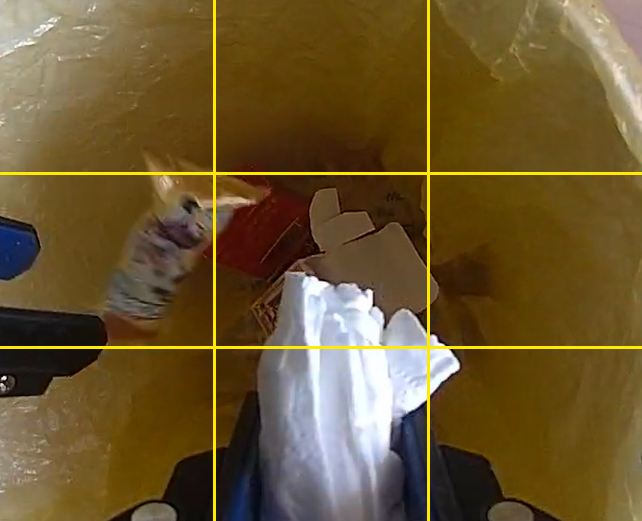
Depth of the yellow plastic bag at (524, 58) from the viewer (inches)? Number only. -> 4.2
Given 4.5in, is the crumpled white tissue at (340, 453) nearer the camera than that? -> Yes.
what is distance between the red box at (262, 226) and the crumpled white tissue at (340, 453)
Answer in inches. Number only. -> 10.1
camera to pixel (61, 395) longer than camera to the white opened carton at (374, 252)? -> No.
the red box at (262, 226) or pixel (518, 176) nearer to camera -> pixel (518, 176)
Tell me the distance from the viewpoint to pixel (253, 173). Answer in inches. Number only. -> 12.7
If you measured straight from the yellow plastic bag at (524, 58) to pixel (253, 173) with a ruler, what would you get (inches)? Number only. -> 9.1
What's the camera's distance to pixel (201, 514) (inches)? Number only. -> 3.1
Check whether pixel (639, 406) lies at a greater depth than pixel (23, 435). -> No.
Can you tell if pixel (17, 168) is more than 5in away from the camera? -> Yes.
